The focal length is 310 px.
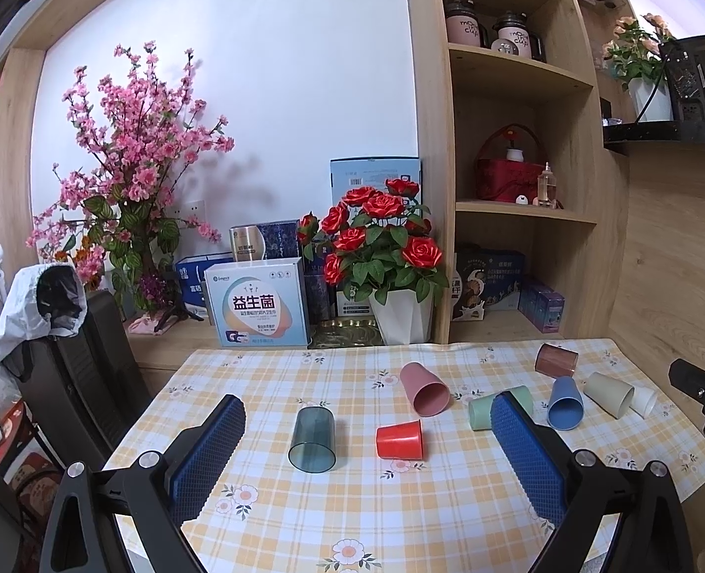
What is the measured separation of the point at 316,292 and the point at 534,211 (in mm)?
648

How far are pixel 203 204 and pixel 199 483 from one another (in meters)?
1.124

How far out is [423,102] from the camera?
738 mm

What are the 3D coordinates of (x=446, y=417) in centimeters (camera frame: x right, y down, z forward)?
(16.8, 23.3, 49.3)

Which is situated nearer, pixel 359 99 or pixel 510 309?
pixel 359 99

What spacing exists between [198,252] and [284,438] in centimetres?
85.3

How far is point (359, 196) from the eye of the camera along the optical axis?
631 mm

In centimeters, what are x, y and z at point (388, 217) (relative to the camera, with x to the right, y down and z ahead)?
(6.6, -13.1, 56.3)

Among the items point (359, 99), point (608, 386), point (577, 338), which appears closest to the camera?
point (608, 386)

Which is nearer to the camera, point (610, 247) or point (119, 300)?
point (610, 247)

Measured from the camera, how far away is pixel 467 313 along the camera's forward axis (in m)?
0.903

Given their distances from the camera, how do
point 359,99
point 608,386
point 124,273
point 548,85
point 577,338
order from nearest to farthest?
point 608,386 < point 548,85 < point 577,338 < point 359,99 < point 124,273

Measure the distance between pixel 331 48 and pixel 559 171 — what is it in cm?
83.6

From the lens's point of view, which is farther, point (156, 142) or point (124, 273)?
point (124, 273)

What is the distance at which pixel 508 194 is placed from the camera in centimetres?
77.1

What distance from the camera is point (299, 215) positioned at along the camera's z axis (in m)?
1.003

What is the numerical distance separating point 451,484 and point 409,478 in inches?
2.48

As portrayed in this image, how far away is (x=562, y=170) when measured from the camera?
2.317 feet

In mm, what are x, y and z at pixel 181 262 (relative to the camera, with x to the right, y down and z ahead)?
(-619, -93, 978)

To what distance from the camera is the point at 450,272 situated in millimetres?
653

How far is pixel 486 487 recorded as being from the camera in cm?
33.4

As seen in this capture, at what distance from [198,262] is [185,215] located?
0.215m

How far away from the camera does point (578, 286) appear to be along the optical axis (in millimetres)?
686
